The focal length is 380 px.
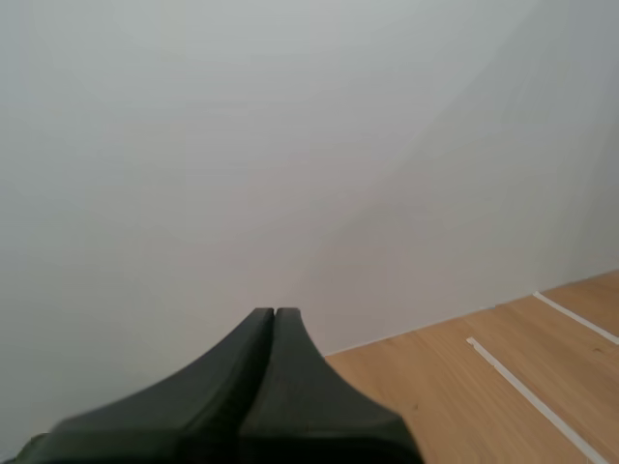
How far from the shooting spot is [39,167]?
16.97 inches

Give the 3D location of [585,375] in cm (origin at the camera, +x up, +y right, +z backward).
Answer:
(-18.1, 33.3, -46.0)

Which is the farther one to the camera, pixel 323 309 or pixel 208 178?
pixel 323 309

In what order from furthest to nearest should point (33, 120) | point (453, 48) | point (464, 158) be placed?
point (464, 158) > point (453, 48) > point (33, 120)

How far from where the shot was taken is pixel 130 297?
50.1 centimetres

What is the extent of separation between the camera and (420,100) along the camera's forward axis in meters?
0.50

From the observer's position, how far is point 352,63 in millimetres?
468

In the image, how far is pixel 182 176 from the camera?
1.532 ft

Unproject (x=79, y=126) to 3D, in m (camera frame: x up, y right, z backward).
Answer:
(0.118, -0.270, -0.426)

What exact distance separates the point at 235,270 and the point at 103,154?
0.22m

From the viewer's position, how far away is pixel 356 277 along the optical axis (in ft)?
1.85

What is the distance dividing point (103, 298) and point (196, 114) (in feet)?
0.89

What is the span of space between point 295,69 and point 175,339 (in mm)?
402

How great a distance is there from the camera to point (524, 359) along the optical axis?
504 mm

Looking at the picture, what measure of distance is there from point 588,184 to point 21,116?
0.79 m

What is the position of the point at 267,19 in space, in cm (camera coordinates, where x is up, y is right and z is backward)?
(24.4, -5.6, -43.3)

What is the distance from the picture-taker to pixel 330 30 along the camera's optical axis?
0.45 meters

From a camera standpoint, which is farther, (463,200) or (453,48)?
(463,200)

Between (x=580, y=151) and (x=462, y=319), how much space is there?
321mm

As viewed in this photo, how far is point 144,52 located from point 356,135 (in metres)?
0.27

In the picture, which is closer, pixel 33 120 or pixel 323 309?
pixel 33 120

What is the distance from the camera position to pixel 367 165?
0.51 m

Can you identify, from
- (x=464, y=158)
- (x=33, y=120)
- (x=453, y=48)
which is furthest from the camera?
(x=464, y=158)
